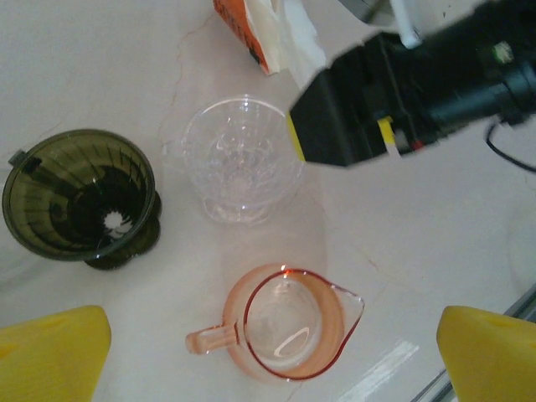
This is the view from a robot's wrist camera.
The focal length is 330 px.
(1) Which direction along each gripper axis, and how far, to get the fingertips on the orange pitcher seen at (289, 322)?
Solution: 1.7 cm to the right, 16.8 cm down and 16.2 cm forward
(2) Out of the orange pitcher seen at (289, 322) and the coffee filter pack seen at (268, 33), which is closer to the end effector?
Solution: the orange pitcher
